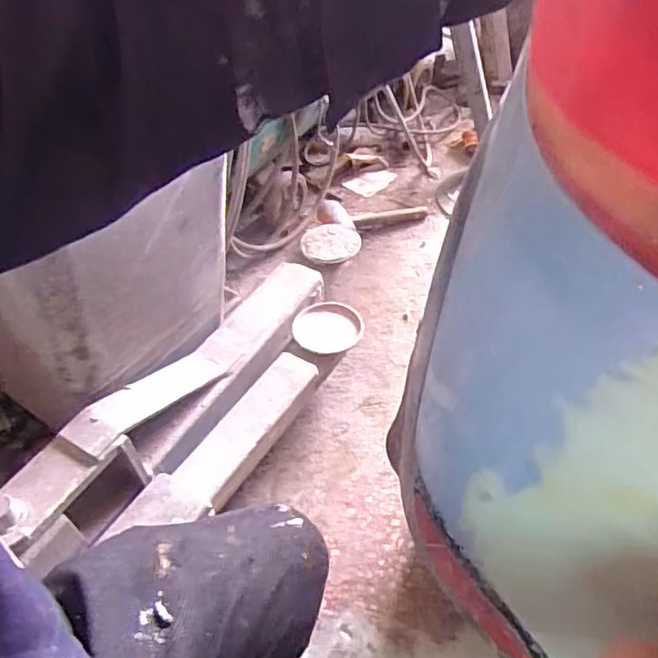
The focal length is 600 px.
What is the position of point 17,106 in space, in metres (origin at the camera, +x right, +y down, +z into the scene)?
(-0.141, -0.101, 0.272)

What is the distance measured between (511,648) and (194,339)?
0.751 meters

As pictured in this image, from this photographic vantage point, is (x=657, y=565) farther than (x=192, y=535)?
No

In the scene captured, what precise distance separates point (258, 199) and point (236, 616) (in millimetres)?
1051

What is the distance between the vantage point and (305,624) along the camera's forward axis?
2.079 feet

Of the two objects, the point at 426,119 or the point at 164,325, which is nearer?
the point at 164,325

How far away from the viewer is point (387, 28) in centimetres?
23.8

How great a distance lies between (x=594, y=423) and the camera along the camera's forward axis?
36.8 cm

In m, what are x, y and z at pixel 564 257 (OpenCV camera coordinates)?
(0.144, -0.044, 0.368)

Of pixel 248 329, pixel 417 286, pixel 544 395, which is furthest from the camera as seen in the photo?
pixel 417 286

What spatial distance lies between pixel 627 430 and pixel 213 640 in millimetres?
431

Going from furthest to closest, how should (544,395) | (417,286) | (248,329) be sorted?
(417,286), (248,329), (544,395)

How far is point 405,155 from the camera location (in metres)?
1.674

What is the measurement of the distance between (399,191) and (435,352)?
1171mm

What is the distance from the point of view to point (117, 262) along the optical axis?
0.790 metres

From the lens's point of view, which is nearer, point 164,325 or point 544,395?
point 544,395

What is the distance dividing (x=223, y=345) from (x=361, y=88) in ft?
2.813

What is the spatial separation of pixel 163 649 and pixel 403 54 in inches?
20.58

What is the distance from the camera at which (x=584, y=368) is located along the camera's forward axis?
0.367 metres

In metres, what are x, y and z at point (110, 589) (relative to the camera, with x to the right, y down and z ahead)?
(-0.203, 0.242, 0.559)

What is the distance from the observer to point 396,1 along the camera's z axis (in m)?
0.230

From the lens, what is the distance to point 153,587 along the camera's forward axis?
1.895 ft

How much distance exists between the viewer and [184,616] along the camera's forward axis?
0.569m
